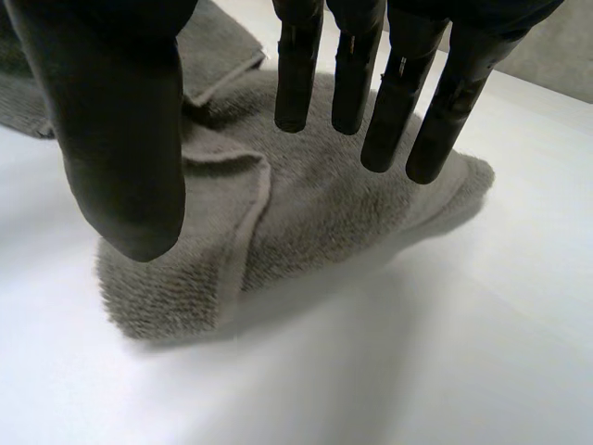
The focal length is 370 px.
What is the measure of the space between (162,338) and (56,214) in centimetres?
10.4

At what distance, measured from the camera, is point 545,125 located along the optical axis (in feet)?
1.52

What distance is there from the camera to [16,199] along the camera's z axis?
210 millimetres

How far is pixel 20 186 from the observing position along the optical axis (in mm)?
218

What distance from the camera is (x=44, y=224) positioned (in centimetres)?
20.1

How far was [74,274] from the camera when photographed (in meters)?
0.18

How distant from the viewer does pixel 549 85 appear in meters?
0.59

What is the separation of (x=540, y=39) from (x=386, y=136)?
24.35 inches

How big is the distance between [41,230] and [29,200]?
2.7 centimetres

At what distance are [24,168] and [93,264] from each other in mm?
97

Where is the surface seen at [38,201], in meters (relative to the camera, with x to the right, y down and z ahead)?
(-0.149, -0.010, 0.212)

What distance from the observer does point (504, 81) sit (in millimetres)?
592

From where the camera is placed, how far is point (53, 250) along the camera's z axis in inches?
7.48

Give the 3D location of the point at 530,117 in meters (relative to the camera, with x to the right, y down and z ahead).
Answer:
(0.315, -0.136, 0.480)

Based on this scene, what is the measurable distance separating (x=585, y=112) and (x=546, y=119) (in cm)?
9.9

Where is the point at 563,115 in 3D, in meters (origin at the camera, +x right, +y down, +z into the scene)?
(0.379, -0.146, 0.506)

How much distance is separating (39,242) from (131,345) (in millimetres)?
83

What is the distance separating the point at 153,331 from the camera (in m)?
0.16

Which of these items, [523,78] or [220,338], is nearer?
[220,338]
